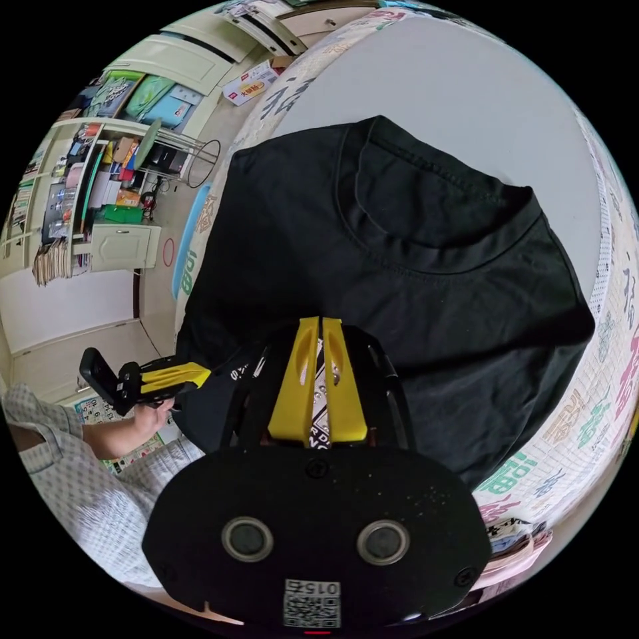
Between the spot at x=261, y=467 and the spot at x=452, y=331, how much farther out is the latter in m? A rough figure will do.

0.14 meters

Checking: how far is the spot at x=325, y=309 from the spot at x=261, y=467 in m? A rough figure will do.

0.22 meters

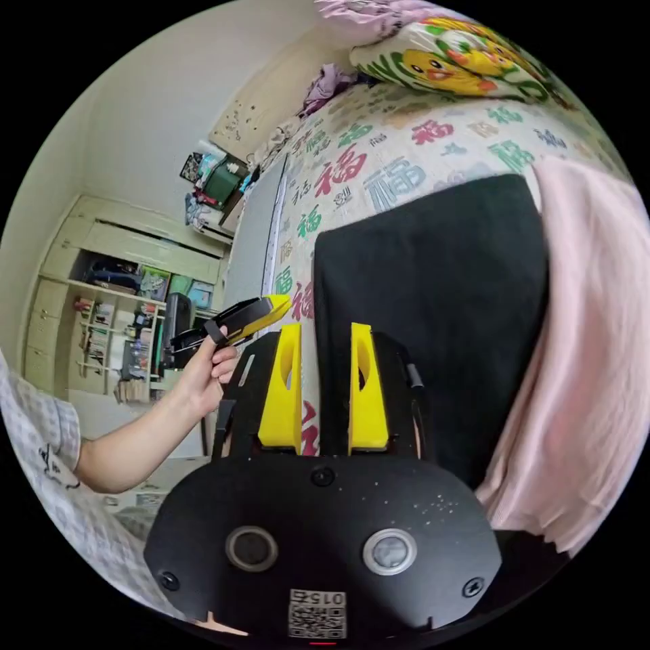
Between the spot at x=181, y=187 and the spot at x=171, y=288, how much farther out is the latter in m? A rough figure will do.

0.58 meters

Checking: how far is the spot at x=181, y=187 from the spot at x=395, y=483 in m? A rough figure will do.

3.30 meters

